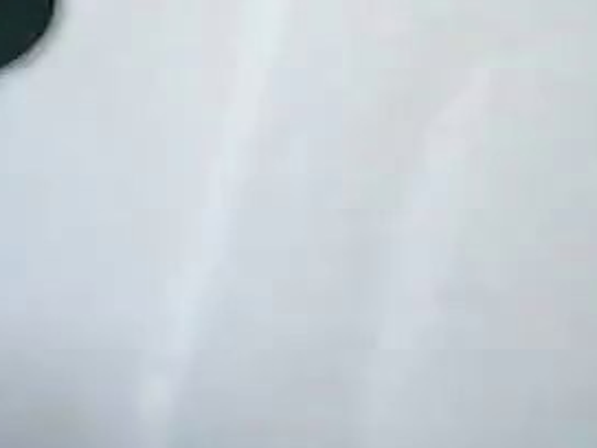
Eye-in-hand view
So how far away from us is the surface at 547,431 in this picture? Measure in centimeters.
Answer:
21.7 centimeters
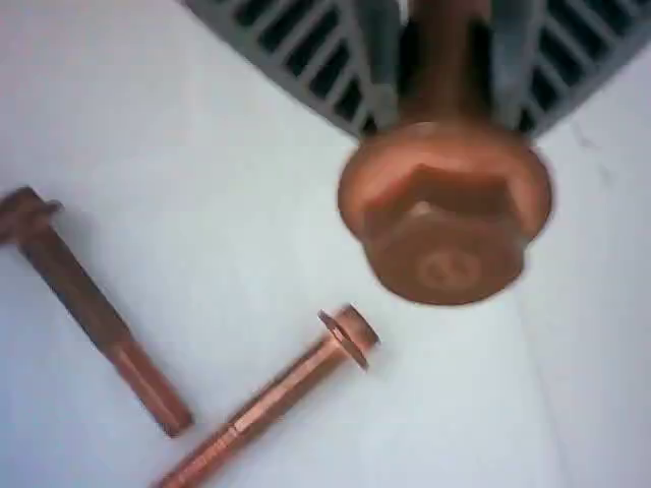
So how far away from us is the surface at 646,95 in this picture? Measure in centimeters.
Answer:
25.6 centimeters
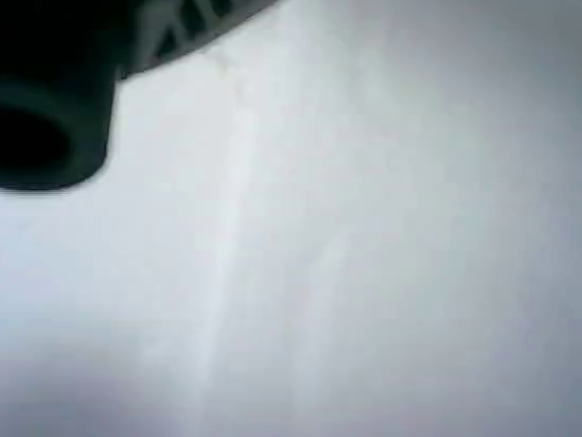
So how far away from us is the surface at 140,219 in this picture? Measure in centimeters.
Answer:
19.4 centimeters
